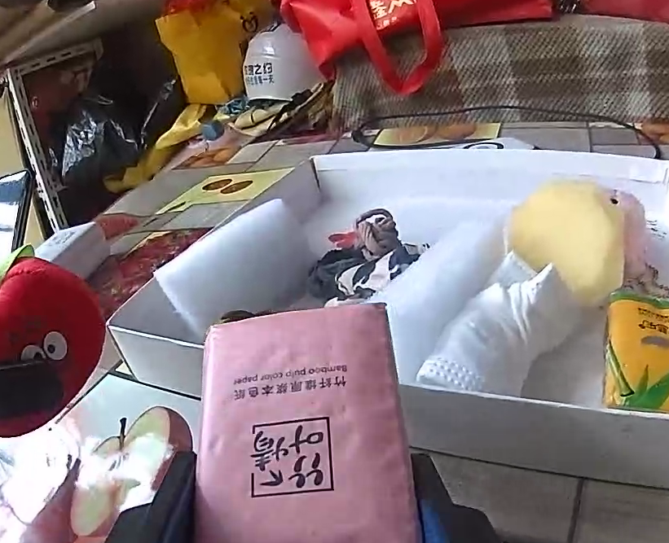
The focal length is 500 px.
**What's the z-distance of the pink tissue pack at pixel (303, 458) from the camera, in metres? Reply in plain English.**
The distance between the lens and the pink tissue pack at pixel (303, 458) is 0.100 metres.

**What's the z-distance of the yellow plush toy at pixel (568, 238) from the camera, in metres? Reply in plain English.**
The distance between the lens and the yellow plush toy at pixel (568, 238) is 0.225 metres.

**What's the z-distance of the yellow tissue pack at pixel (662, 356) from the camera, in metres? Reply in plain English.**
The distance between the lens and the yellow tissue pack at pixel (662, 356) is 0.161 metres.

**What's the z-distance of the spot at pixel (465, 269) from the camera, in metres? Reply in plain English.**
The distance between the lens and the spot at pixel (465, 269) is 0.211 metres.

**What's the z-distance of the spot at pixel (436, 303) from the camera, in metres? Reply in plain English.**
The distance between the lens and the spot at pixel (436, 303) is 0.198 metres.

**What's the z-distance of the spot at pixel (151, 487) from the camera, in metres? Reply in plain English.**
The distance between the lens and the spot at pixel (151, 487) is 0.199 metres.

